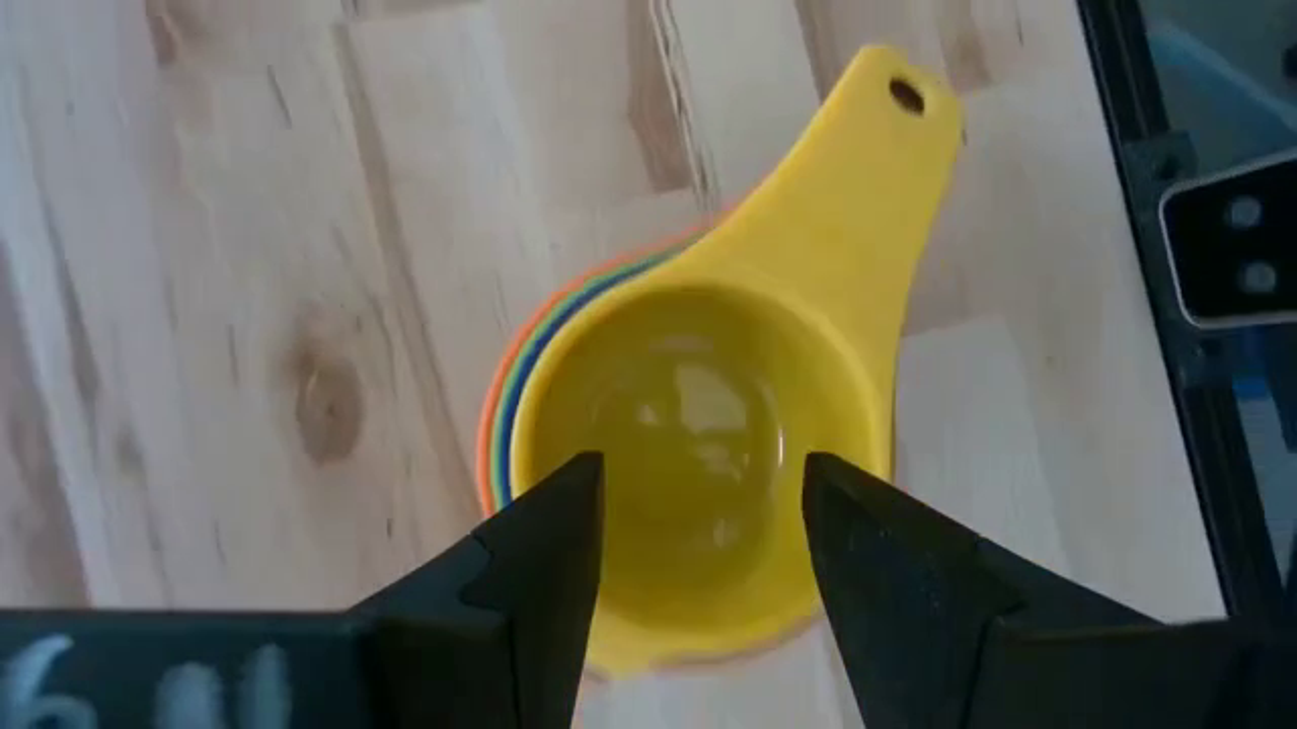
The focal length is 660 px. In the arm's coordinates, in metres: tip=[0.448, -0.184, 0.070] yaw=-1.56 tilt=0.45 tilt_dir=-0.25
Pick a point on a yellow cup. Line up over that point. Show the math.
Yellow cup: at (718, 371)
Where the gripper would land: (686, 473)
Error right in the picture ≈ 0.007 m
Error up in the picture ≈ 0.021 m
Picture right, in the arm's axes = (cos(yaw), sin(yaw)) = (cos(-1.56), sin(-1.56)) = (0.011, -1.000)
Picture up, in the arm's axes = (-sin(yaw), cos(yaw)) = (1.000, 0.011)
Move = error right × picture right + error up × picture up = 0.007 × (0.011, -1.000) + 0.021 × (1.000, 0.011) = (0.021, -0.007) m
New position = tip + move = (0.448, -0.184) + (0.021, -0.007) = (0.469, -0.191) m
Length of the move = √(0.021² + (-0.007)²) = 0.022 m
Lined up before moving (within 0.02 m)? 0.022 ≥ 0.02, so no
